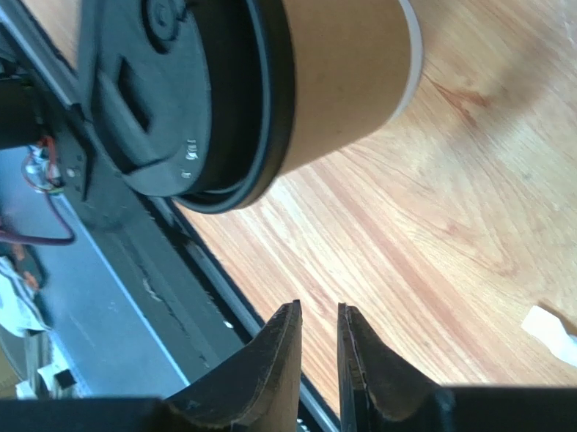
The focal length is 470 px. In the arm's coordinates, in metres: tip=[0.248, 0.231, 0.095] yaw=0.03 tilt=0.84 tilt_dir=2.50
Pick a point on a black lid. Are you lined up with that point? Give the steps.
Black lid: pixel (186, 70)
Spot straight below the gripper: (446, 244)
Gap right in the picture ≈ -0.025 m
Gap up in the picture ≈ 0.073 m
Picture right, in the arm's axes = (cos(yaw), sin(yaw)) = (cos(0.03), sin(0.03)) = (1.000, 0.030)
Picture up, in the arm's axes = (-sin(yaw), cos(yaw)) = (-0.030, 1.000)
Move = gap right * picture right + gap up * picture up = -0.025 * (1.000, 0.030) + 0.073 * (-0.030, 1.000) = (-0.027, 0.072) m
Goal = tip + move = (0.248, 0.231) + (-0.027, 0.072) = (0.221, 0.303) m
Length of the move = sqrt((-0.027)^2 + 0.072^2) = 0.077 m
Lined up (within 0.02 m)? 0.077 >= 0.02, so no
